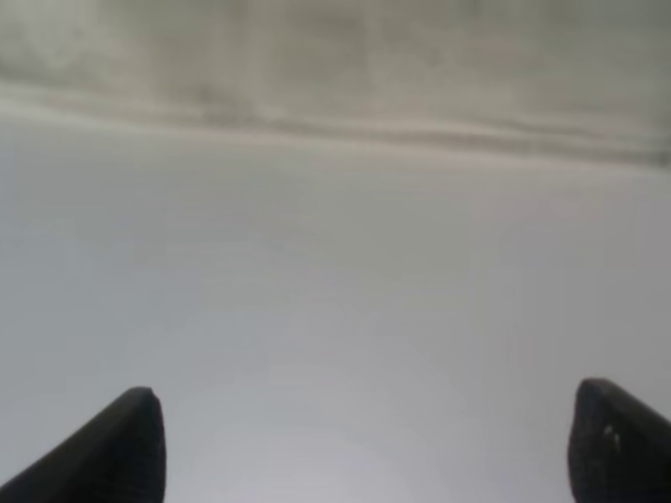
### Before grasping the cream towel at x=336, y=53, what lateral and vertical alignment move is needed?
4 millimeters to the left; 60 millimeters up

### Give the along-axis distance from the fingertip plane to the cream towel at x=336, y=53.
62 millimeters

